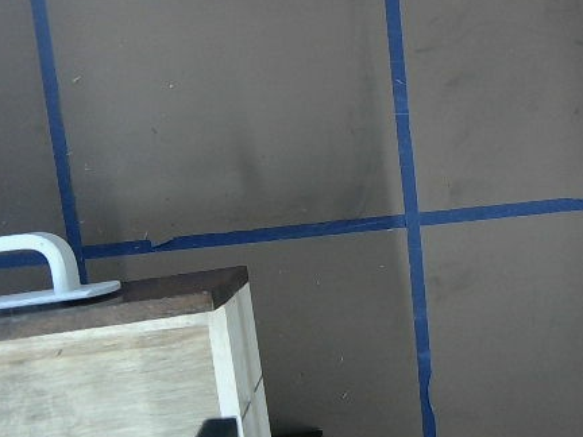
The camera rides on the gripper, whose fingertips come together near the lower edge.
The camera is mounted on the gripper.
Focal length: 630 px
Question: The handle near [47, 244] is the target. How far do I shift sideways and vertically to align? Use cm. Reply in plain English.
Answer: Just 17.1 centimeters to the left and 2.2 centimeters up.

